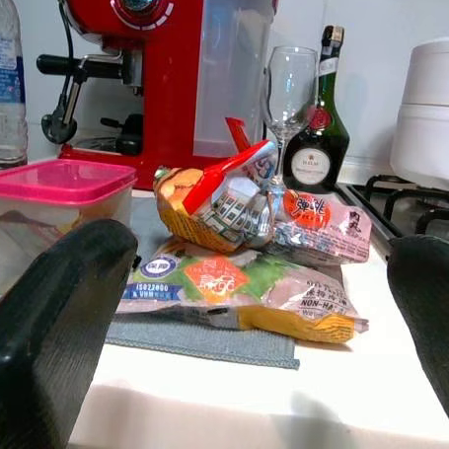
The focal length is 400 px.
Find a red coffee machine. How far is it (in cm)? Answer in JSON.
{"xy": [183, 39], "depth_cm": 47.0}
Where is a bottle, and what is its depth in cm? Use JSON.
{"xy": [314, 157], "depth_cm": 58.5}
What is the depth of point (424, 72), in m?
0.480
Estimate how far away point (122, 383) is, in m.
0.166
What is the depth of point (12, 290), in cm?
6.6
